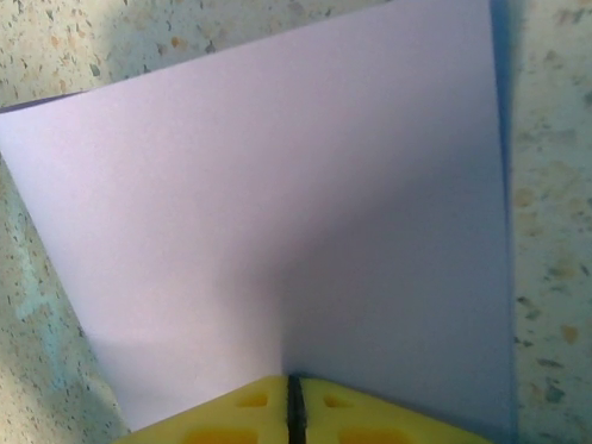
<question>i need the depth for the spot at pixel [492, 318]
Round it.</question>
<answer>~6 cm.</answer>
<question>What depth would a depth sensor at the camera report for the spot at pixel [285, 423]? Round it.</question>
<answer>~7 cm.</answer>
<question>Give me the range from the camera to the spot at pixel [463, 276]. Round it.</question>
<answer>~7 cm.</answer>
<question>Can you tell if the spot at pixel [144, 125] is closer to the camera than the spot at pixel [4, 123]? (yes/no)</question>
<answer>Yes.</answer>
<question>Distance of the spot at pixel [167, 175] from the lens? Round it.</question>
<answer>~9 cm.</answer>
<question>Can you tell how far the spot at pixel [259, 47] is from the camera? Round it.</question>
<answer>~7 cm.</answer>
